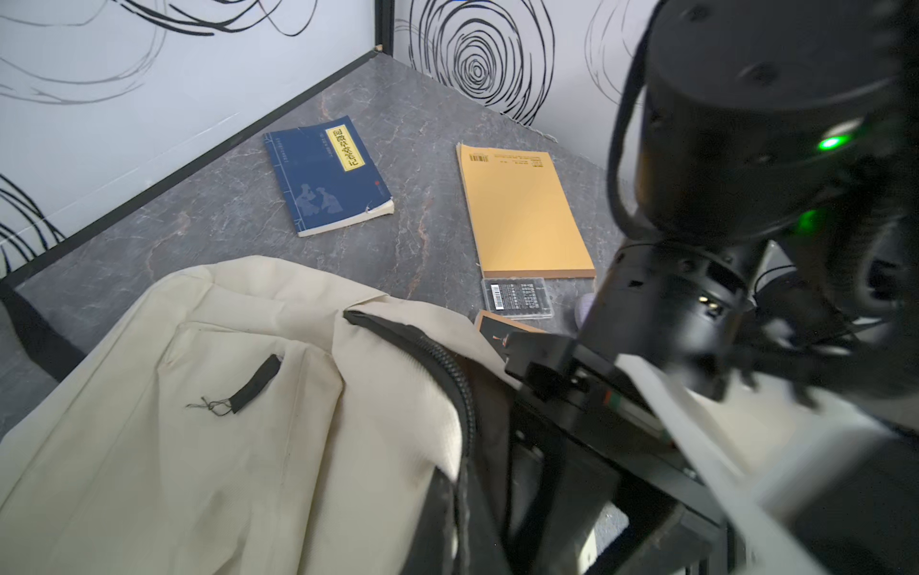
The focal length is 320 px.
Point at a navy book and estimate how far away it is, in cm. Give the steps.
Pixel: (336, 192)
Edge pixels: (281, 190), (370, 158)
Span in the image = √((370 − 281)² + (190 − 158)²) = 95 px
Real span ≈ 12.8 cm
Distance from the camera = focal length × real span / span in the image = 320 × 12.8 / 95 = 43.1 cm
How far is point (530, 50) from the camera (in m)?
0.597
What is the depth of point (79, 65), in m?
0.325
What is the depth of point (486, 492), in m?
0.122
